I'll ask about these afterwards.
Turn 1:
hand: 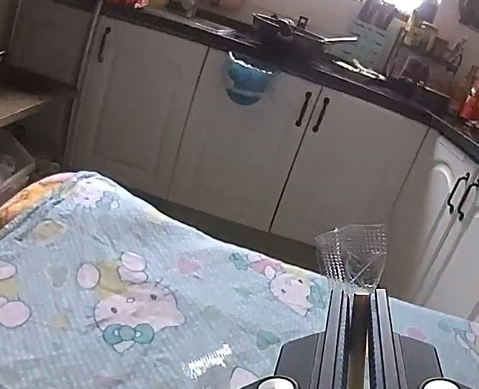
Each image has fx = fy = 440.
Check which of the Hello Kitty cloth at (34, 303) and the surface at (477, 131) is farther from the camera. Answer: surface at (477, 131)
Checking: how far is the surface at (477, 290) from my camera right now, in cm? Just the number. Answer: 91.5
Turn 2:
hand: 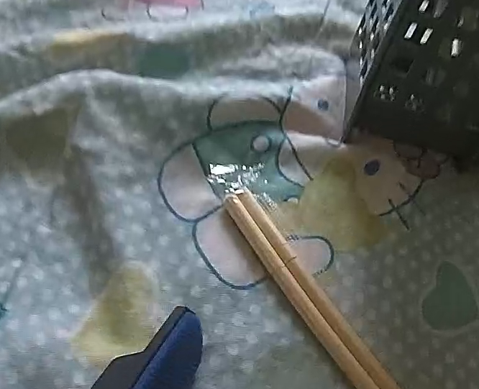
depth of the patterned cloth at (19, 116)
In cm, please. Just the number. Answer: 15.1
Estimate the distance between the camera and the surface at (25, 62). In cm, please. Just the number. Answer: 17.0
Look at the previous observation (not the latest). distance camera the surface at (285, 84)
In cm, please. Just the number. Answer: 147.4
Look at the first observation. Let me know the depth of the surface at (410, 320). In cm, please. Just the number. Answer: 50.9
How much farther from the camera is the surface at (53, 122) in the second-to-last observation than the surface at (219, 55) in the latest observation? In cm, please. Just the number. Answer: 135.1
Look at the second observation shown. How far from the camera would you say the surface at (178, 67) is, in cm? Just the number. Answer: 18.6
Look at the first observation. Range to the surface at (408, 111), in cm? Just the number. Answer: 146.4
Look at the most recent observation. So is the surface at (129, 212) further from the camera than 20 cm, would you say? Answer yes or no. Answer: no
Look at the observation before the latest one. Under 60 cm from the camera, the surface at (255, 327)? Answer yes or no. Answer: yes
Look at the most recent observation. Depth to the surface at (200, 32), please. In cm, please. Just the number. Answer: 19.7
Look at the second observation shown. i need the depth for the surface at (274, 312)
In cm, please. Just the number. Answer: 13.3
